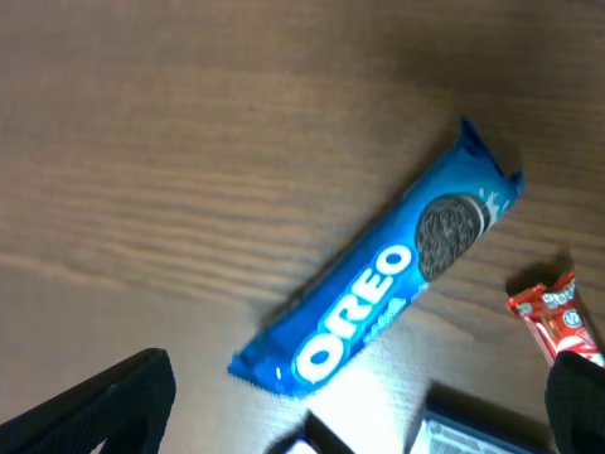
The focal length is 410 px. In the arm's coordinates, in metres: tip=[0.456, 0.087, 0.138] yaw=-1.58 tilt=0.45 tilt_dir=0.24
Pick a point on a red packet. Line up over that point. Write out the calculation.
Red packet: at (547, 307)
Spot straight below the gripper: (380, 293)
Error right in the image ≈ 0.087 m
Error up in the image ≈ -0.008 m
Image right, in the arm's axes = (cos(yaw), sin(yaw)) = (cos(-1.58), sin(-1.58)) = (-0.009, -1.000)
Image up, in the arm's axes = (-sin(yaw), cos(yaw)) = (1.000, -0.009)
Move = error right × image right + error up × image up = 0.087 × (-0.009, -1.000) + (-0.008) × (1.000, -0.009) = (-0.009, -0.087) m
Goal = tip + move = (0.456, 0.087) + (-0.009, -0.087) = (0.447, 0.000) m
Distance to move = √((-0.009)² + (-0.087)²) = 0.087 m
Lined up already (within 0.02 m)? 0.087 ≥ 0.02, so no
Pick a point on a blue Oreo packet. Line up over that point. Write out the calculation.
Blue Oreo packet: at (463, 194)
Spot straight below the gripper: (380, 293)
Error right in the image ≈ 0.039 m
Error up in the image ≈ 0.048 m
Image right, in the arm's axes = (cos(yaw), sin(yaw)) = (cos(-1.58), sin(-1.58)) = (-0.009, -1.000)
Image up, in the arm's axes = (-sin(yaw), cos(yaw)) = (1.000, -0.009)
Move = error right × image right + error up × image up = 0.039 × (-0.009, -1.000) + 0.048 × (1.000, -0.009) = (0.048, -0.039) m
Goal = tip + move = (0.456, 0.087) + (0.048, -0.039) = (0.504, 0.048) m
Distance to move = √(0.048² + (-0.039)²) = 0.062 m
Lined up already (within 0.02 m)? 0.062 ≥ 0.02, so no
